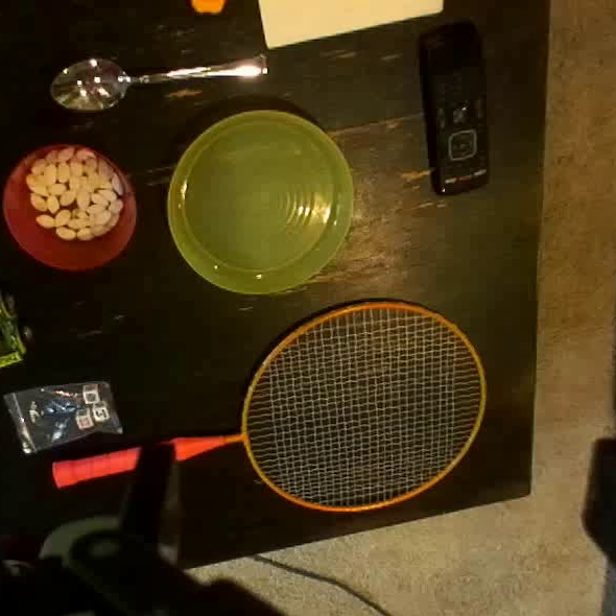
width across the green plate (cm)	18
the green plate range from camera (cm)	76
